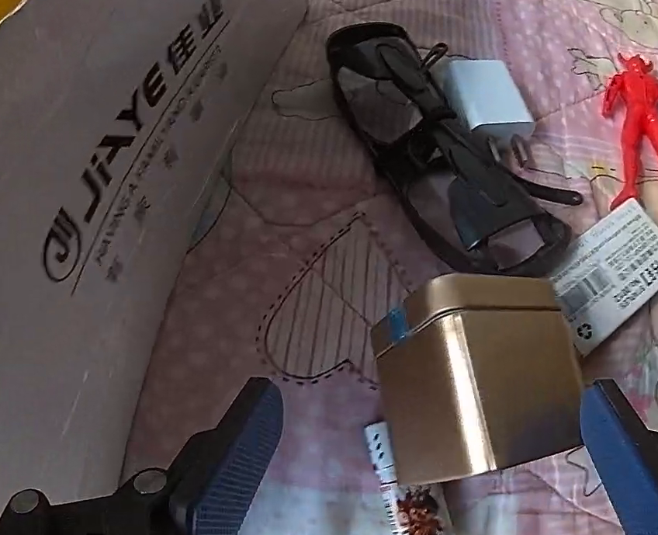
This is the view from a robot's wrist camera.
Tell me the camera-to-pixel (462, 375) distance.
117 mm
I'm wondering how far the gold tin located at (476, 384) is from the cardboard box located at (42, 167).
117 mm
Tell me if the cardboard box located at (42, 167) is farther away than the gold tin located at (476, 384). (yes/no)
no
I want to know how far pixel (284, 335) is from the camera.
171 mm
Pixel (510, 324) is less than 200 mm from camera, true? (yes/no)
yes
